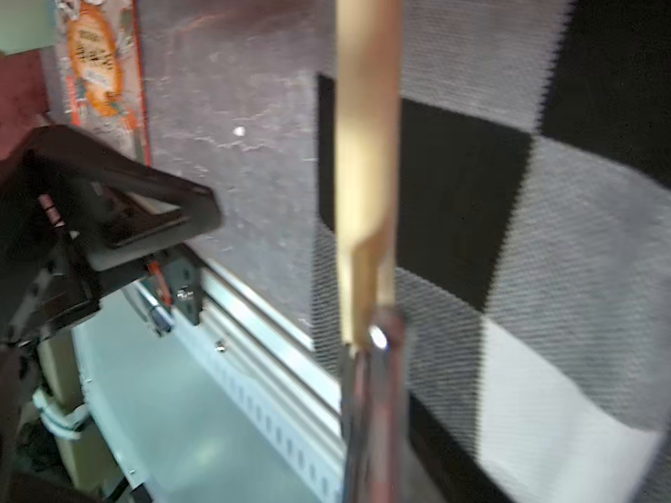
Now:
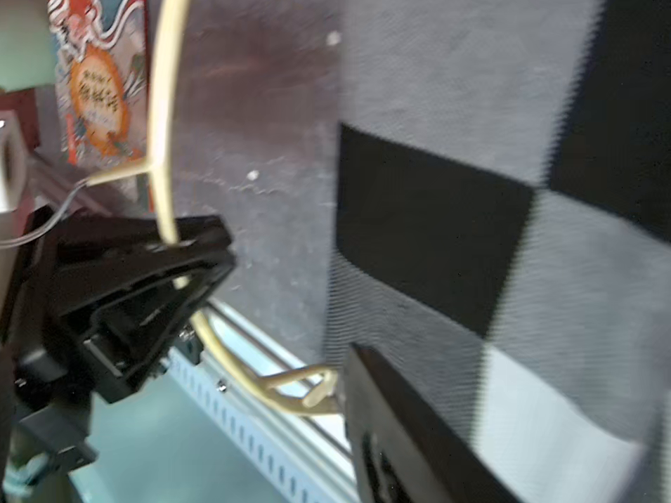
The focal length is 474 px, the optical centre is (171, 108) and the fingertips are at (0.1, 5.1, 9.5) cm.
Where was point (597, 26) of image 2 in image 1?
out of view
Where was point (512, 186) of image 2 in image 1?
[504, 134]
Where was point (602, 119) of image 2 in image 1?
[606, 46]
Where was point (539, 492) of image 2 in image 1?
[544, 486]
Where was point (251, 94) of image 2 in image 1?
[234, 44]
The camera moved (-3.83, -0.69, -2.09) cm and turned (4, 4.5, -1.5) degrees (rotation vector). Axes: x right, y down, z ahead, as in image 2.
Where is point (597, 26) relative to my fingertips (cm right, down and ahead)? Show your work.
Same point in image 1: out of view, so can't triangulate
Depth ~ 16.4 cm
Right of the camera ~ 14.8 cm
Down from the camera ~ -2.6 cm
From the fingertips = (right, down, depth) - fingertips = (14.8, -2.6, 16.4) - (0.1, 5.1, 9.5) = (14.7, -7.7, 6.9) cm
Between the fingers? no
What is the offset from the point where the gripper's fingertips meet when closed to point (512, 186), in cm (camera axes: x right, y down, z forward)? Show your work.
Same point in image 1: (504, 134)
Lens distortion: small
With the camera's turn undone = (504, 134) rotated by (-4, -4.5, 1.5) degrees = (452, 173)
Disparity in x = 452 - 512 = -60 px
Pixels from centre = 452 - 171 = 281 px
Depth = (focal length * move right - pixels from centre * move ahead) / disparity = (474 * (-3.83) - 281 * (-2.09)) / (-60) = (-1815.42 - (-587.29)) / (-60) = -1228.13 / (-60) = 20.5 cm
Right of the camera ~ 14.8 cm
Down from the camera ~ 3.2 cm
From the fingertips = (right, down, depth) - fingertips = (14.8, 3.2, 20.5) - (0.1, 5.1, 9.5) = (14.7, -1.9, 11.0) cm
Between the fingers? no
